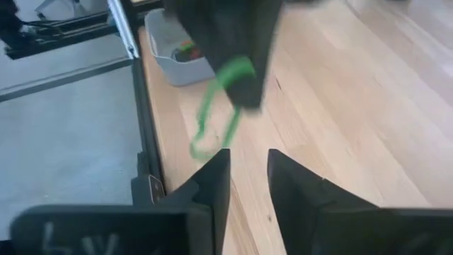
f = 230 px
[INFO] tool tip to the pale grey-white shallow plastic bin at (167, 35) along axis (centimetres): 41.1
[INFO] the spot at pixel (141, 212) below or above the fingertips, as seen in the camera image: below
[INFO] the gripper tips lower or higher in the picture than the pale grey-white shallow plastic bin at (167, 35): lower
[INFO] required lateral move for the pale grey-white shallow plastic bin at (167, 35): left
